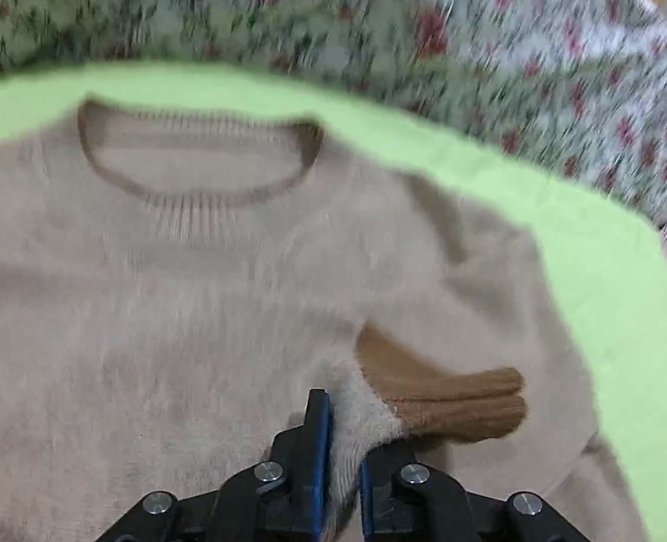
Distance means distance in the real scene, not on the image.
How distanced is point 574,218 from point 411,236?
29.5 cm

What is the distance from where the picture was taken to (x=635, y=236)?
455mm

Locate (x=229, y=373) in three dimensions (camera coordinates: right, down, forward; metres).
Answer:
(-0.043, 0.041, 0.142)

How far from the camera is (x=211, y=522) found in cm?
5.8

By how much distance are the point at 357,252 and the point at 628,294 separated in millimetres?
354

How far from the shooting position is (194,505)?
0.223ft

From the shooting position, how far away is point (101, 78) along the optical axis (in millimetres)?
210

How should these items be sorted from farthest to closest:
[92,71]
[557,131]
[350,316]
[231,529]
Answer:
[557,131] > [92,71] > [350,316] > [231,529]

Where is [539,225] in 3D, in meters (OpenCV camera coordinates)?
(0.205, -0.050, 0.325)

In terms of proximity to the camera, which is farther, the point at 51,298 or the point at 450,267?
the point at 450,267

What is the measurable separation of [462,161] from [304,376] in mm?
274

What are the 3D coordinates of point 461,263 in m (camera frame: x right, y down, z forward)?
(0.081, -0.006, 0.224)

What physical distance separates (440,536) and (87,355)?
144 millimetres

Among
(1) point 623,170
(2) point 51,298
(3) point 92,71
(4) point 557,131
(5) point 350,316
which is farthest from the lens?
(1) point 623,170

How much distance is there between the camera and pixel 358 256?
20.2 cm

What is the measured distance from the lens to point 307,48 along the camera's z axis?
265 millimetres

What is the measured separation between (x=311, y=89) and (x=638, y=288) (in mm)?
444

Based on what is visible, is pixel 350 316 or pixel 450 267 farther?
pixel 450 267

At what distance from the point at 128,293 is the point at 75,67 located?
0.228 meters

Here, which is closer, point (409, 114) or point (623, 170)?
point (409, 114)

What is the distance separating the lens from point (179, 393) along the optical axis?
13.1 centimetres

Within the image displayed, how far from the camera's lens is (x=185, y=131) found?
20.3 centimetres

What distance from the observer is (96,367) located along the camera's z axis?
0.411 ft
